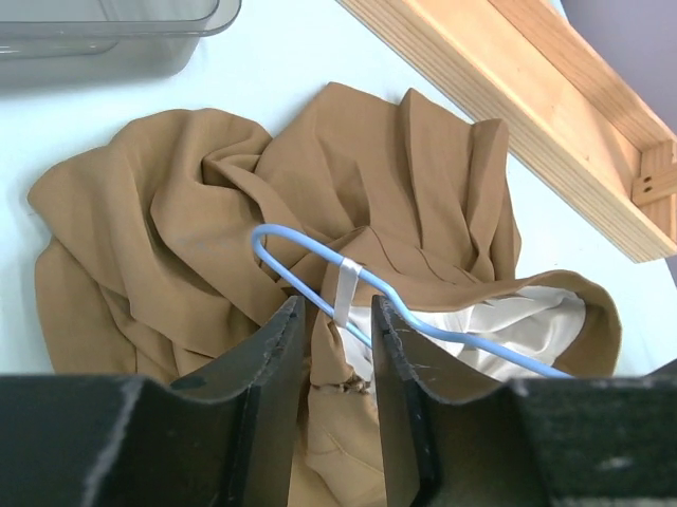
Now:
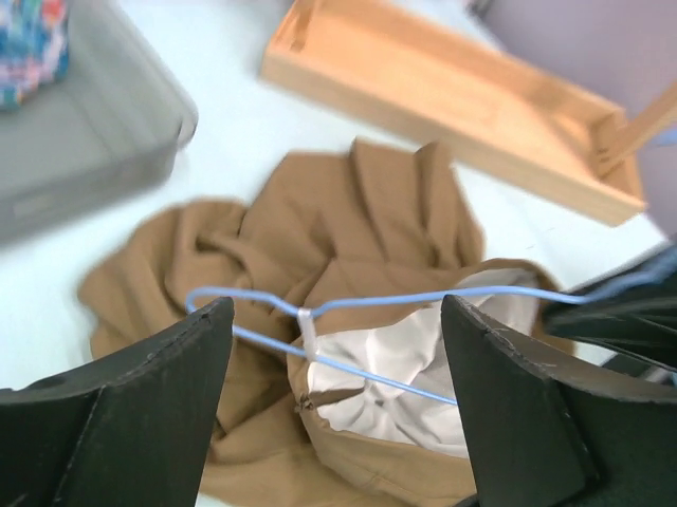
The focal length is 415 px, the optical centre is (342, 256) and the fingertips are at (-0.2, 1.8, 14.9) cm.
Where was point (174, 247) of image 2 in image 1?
[171, 165]
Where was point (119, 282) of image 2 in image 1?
[88, 193]
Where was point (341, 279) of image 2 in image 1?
[380, 250]
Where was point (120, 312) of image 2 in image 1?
[83, 233]
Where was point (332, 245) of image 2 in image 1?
[365, 211]
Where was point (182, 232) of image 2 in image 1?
[185, 148]
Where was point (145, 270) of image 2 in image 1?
[129, 187]
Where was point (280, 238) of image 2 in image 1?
[305, 186]
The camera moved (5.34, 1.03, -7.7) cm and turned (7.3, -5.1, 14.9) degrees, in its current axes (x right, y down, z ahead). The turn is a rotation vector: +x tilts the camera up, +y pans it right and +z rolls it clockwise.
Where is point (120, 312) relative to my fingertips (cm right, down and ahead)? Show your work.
Same point in image 1: (83, 233)
Lens distortion: small
Without the rotation = (83, 233) rotated by (-7.3, 5.1, -14.9) degrees = (138, 345)
Parallax in y = 345 - 312 = 33 px
Pixels from centre = 345 - 256 = 89 px
Depth = (focal length * move down - pixels from centre * move ahead) / parallax = (415 * 1.03 - 89 * (-7.7)) / 33 = (427.45 - (-685.3)) / 33 = 1112.75 / 33 = 33.7 cm
Right of the camera ≈ -18.3 cm
Down from the camera ≈ 4.5 cm
Offset = (right, down, depth) - fingertips = (-18.3, 4.5, 33.7) - (-0.2, 1.8, 14.9) = (-18.1, 2.7, 18.8) cm
Between the fingers? no
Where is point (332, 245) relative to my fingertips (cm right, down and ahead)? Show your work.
Same point in image 1: (365, 211)
Lens distortion: small
Without the rotation = (365, 211) rotated by (-7.3, 5.1, -14.9) degrees = (396, 254)
Parallax in x = 396 - 332 = 64 px
Pixels from centre = 396 - 342 = 54 px
Depth = (focal length * move right - pixels from centre * move ahead) / parallax = (415 * 5.34 - 54 * (-7.7)) / 64 = (2216.1 - (-415.8)) / 64 = 2631.9 / 64 = 41.1 cm
Right of the camera = (x - centre x) * depth / focal length = (332 - 342) * 41.1 / 415 = -1.0 cm
Down from the camera = (y - centre y) * depth / focal length = (245 - 256) * 41.1 / 415 = -1.1 cm
Offset = (right, down, depth) - fingertips = (-1.0, -1.1, 41.1) - (-0.2, 1.8, 14.9) = (-0.8, -2.9, 26.2) cm
Between the fingers? no
